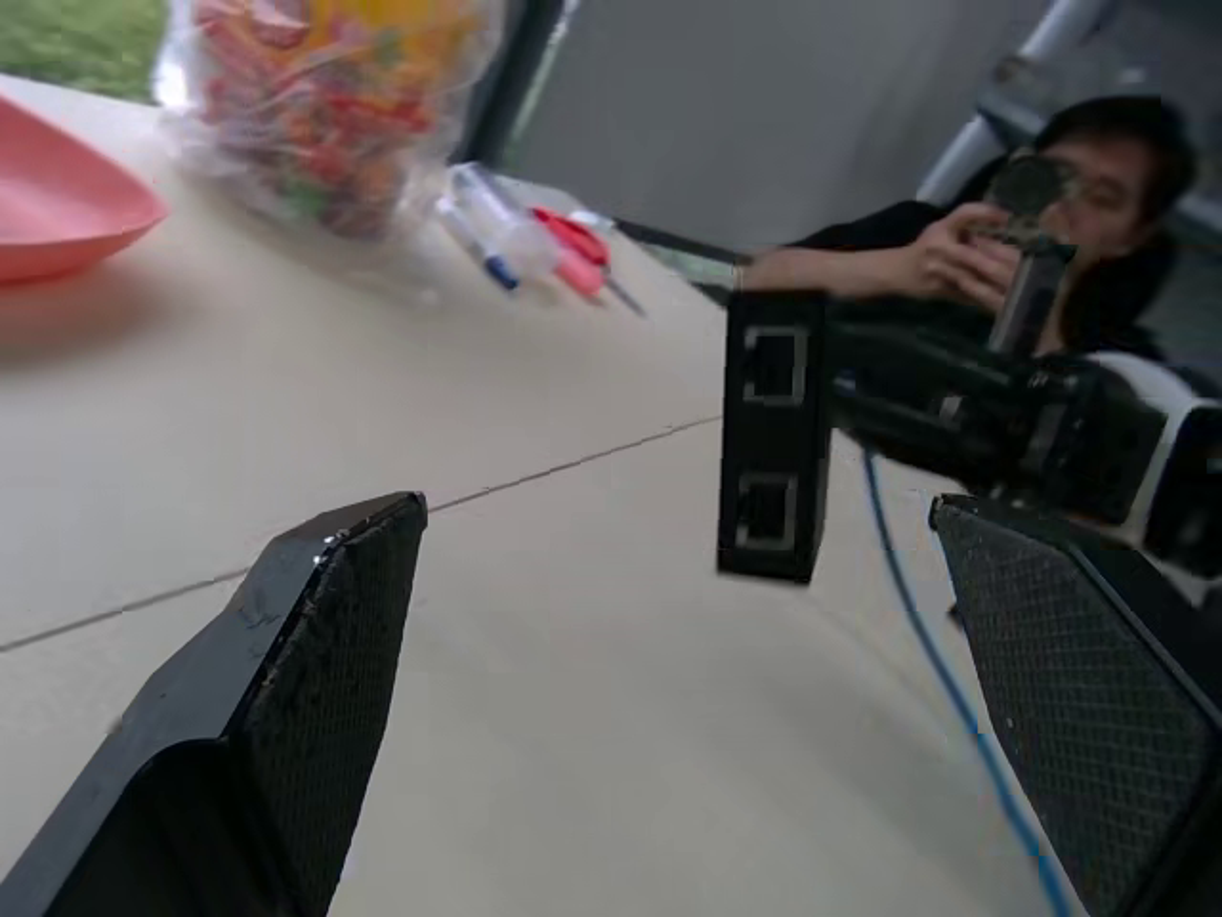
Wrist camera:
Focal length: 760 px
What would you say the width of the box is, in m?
0.022 metres.
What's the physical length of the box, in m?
0.060 metres.
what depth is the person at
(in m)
0.943 metres.
